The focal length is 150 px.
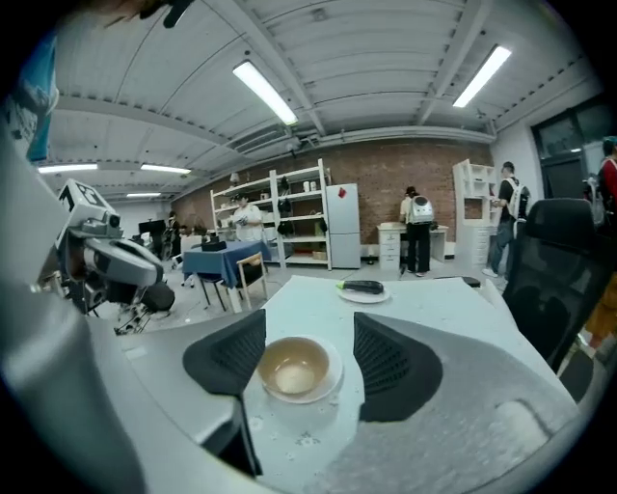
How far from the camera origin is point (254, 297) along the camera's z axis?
73.61 inches

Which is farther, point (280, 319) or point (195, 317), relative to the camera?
point (195, 317)

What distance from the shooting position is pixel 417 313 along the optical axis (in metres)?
0.316

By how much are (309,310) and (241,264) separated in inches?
42.20

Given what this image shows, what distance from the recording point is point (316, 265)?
2.916 meters

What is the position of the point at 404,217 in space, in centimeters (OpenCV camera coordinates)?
(159.8, -38.8, 216.1)

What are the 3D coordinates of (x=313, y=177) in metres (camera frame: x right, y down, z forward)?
(0.113, -1.337, 2.911)

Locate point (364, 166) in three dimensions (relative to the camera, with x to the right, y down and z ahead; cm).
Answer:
(113.8, -150.1, 265.2)

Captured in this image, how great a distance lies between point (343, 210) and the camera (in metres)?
2.377

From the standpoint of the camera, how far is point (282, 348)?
230 millimetres

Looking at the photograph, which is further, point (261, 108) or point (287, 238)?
point (287, 238)

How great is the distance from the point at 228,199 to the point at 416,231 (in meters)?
4.654

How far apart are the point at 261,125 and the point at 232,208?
2.151 metres

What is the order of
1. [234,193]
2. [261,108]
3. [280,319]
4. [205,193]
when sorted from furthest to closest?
1. [205,193]
2. [234,193]
3. [261,108]
4. [280,319]

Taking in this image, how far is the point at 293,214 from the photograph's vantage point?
3272 millimetres

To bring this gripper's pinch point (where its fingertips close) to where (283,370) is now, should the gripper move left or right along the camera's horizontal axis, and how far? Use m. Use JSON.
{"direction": "left", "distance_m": 0.037}

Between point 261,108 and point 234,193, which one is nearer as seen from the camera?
point 261,108

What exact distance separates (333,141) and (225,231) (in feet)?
10.627

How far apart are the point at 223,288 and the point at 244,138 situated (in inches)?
113.50

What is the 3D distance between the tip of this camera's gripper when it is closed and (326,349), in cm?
23.0

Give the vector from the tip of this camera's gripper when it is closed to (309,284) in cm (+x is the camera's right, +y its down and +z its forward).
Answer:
(1.3, 12.0, 46.2)

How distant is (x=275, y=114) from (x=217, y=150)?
1788 millimetres

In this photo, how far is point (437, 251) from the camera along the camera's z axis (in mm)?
2111

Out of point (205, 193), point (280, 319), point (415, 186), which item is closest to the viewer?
point (280, 319)

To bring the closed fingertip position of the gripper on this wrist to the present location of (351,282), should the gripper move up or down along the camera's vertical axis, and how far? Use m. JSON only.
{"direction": "down", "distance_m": 0.089}

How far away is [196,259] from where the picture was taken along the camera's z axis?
1.315m

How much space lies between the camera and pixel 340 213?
2.402m
